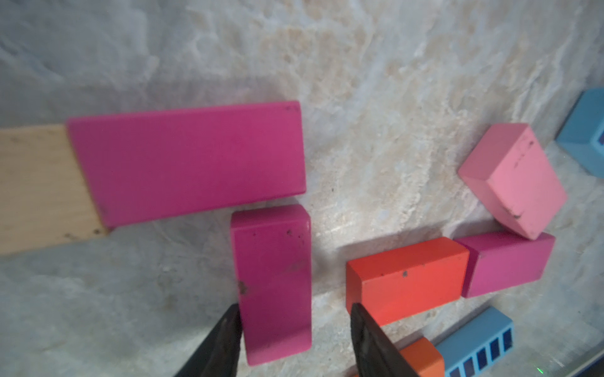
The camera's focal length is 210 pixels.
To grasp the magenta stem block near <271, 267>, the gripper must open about 2.8 cm.
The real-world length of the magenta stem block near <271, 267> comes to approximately 6.3 cm.
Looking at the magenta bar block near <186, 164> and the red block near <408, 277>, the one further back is the red block.
